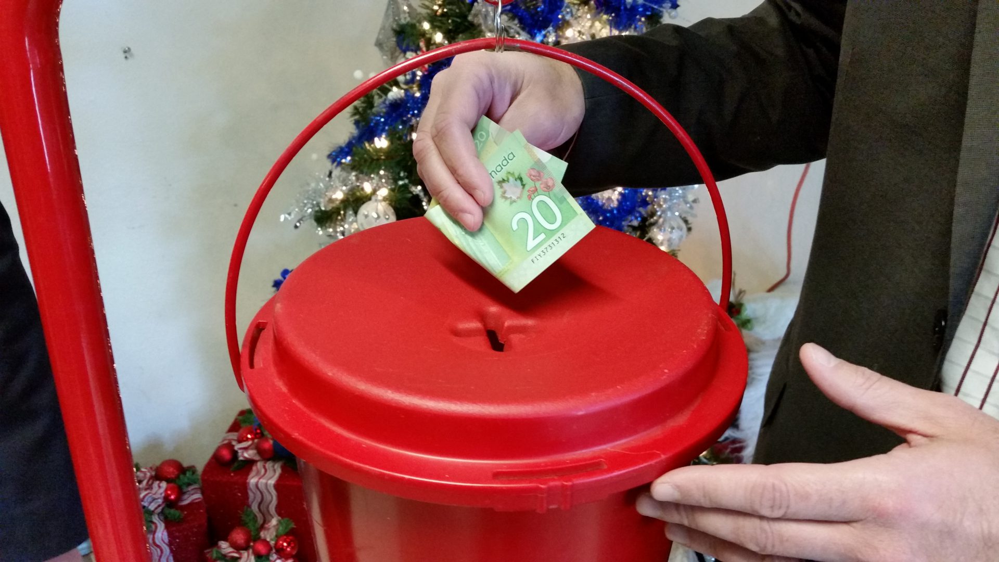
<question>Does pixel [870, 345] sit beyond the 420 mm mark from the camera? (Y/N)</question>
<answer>Y</answer>
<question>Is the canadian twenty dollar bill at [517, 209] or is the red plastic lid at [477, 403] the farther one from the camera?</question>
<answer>The canadian twenty dollar bill is deeper.</answer>
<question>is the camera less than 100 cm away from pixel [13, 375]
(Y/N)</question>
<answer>Y</answer>
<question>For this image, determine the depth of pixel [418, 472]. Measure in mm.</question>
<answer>Depth: 411 mm.</answer>
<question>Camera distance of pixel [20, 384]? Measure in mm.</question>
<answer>Roughly 651 mm.</answer>
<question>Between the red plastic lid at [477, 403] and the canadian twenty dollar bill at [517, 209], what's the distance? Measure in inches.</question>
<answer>It comes to 5.8 in.</answer>
